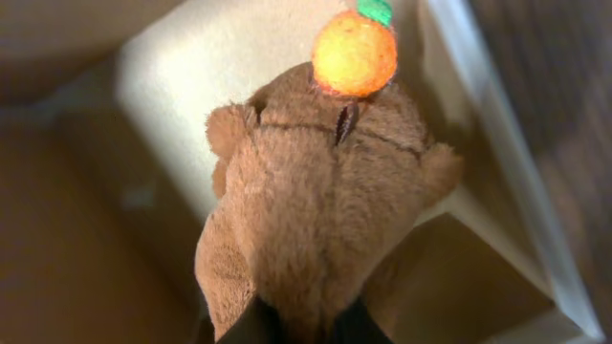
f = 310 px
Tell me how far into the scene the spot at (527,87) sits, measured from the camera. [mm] About 176 millimeters
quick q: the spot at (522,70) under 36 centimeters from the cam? Yes
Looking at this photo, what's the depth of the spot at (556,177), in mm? About 190 millimeters
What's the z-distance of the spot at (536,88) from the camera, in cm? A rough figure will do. About 18 centimeters
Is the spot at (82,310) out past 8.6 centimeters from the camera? Yes
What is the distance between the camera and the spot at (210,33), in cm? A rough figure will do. About 17 centimeters
